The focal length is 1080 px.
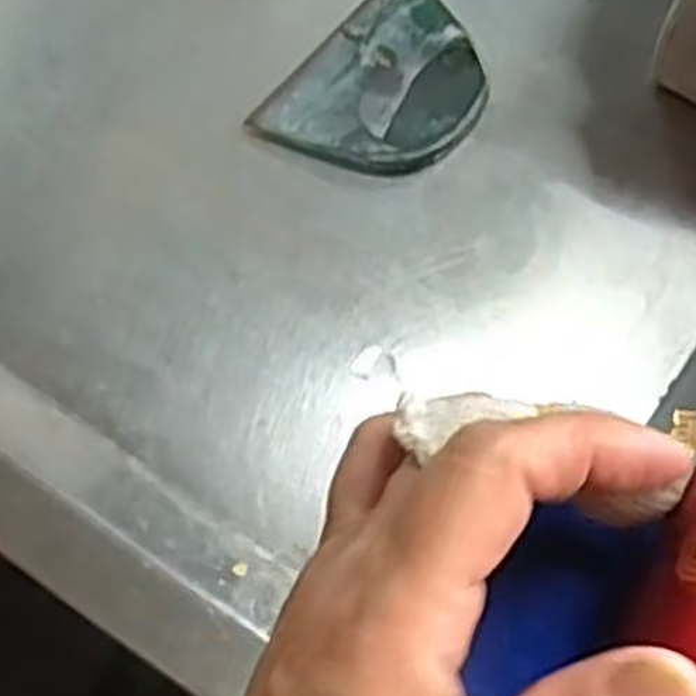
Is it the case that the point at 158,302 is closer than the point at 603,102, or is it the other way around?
the point at 158,302

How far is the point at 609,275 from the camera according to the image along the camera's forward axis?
35.4cm

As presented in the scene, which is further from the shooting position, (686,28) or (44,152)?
(44,152)

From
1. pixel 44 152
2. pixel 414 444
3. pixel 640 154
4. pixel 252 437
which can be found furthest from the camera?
pixel 44 152

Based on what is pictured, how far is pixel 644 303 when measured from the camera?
349 millimetres

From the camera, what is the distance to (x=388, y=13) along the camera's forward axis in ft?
1.279

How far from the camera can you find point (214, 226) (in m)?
0.359

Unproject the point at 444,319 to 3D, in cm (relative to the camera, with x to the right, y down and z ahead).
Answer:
(3.1, -0.9, 34.7)

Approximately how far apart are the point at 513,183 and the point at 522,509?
0.185 metres

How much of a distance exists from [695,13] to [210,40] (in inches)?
6.38

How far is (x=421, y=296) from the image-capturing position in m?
0.350

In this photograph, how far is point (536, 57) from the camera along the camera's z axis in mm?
390

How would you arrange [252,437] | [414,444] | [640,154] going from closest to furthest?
[414,444] → [252,437] → [640,154]

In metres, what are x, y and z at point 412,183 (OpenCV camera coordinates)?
(0.021, -0.054, 0.366)

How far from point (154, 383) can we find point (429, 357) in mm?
86

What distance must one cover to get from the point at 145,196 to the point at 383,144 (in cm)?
8.0

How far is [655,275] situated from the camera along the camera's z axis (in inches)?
13.91

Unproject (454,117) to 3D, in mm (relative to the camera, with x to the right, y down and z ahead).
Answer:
(35, -76, 367)

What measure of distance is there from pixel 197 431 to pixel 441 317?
0.085 meters

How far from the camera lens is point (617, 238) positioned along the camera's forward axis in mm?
360

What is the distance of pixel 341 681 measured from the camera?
0.194 m

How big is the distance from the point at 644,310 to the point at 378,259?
87 millimetres

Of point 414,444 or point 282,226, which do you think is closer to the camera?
point 414,444
